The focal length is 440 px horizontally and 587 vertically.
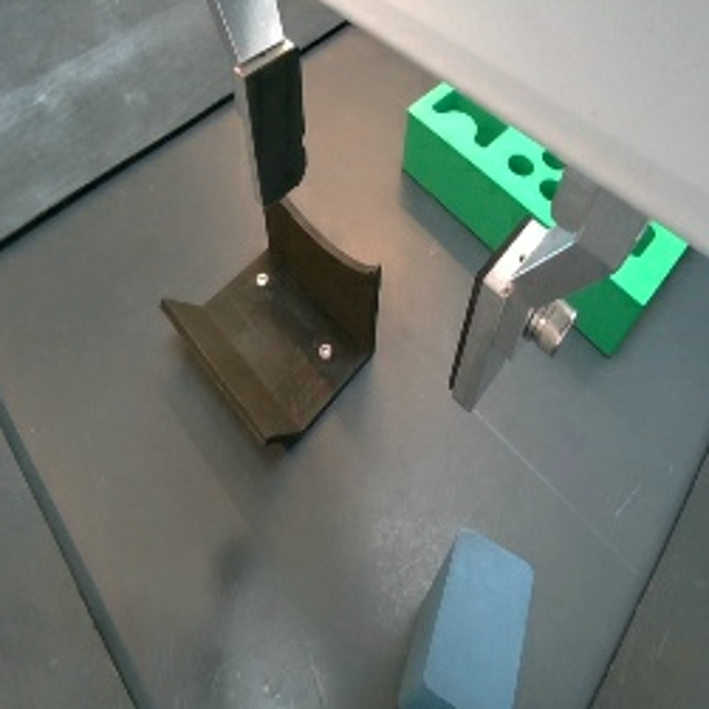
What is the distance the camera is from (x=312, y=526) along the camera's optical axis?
287mm

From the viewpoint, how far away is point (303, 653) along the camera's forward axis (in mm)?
256

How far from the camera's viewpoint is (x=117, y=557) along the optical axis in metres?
0.275

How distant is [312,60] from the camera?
0.523 meters

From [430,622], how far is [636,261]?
0.261m

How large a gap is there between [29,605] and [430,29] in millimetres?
287

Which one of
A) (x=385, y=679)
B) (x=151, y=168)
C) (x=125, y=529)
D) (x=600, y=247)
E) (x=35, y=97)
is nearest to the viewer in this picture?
(x=600, y=247)

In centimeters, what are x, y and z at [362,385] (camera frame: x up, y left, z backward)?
(-1.8, -0.6, -33.3)

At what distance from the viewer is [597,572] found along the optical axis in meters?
0.280

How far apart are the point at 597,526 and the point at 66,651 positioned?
1.059 ft

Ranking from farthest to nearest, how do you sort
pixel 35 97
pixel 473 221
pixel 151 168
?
1. pixel 35 97
2. pixel 151 168
3. pixel 473 221

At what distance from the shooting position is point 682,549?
10.72 inches

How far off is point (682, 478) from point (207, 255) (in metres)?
0.388

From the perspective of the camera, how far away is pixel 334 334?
34.4 cm

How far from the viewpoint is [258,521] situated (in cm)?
28.8

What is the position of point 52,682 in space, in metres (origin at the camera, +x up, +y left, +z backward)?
(-0.125, 0.154, -0.219)

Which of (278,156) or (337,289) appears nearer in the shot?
(278,156)

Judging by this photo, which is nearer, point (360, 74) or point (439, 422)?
point (439, 422)

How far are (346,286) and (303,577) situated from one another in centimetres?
15.0

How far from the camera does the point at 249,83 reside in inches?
5.07

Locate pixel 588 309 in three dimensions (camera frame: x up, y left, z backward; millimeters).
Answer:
(26, -182, -344)

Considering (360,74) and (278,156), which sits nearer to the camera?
(278,156)

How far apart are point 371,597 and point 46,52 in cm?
59.9
